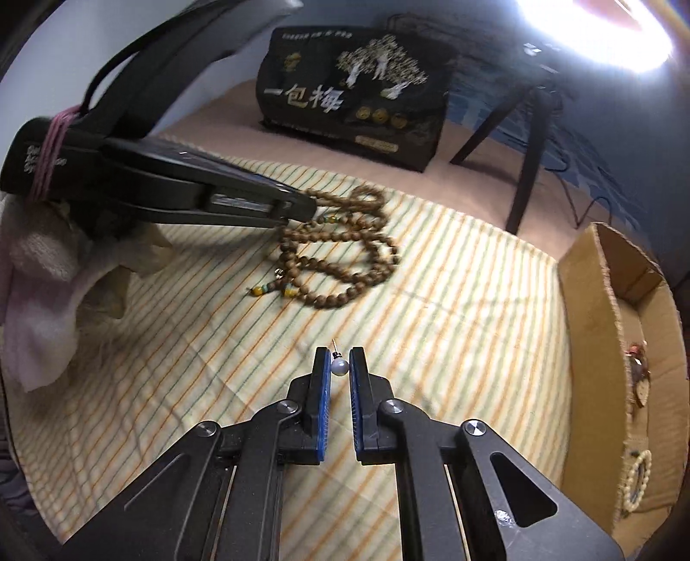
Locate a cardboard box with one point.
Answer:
(604, 328)

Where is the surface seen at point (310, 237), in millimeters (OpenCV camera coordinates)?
(-21, -35, 188)

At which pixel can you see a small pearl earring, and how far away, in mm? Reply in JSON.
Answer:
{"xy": [339, 367], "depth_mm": 118}

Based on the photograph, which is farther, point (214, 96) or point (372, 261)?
point (214, 96)

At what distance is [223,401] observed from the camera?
0.129 meters

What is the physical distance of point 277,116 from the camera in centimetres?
28.2

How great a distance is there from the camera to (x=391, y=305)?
166mm

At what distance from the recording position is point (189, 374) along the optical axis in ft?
0.446

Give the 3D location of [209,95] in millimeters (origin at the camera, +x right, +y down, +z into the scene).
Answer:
(-266, -390, 389)

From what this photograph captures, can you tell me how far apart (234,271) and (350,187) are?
127mm

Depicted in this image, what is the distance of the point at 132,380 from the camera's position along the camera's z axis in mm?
129

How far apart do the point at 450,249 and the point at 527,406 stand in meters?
0.130

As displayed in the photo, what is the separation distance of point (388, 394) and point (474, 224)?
0.185m

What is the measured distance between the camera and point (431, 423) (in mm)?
66

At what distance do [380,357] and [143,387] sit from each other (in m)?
0.153

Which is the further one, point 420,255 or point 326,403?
point 420,255

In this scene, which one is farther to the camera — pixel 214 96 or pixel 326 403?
pixel 214 96

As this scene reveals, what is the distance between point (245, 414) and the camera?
12.6 cm

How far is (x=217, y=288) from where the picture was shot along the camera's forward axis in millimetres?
169
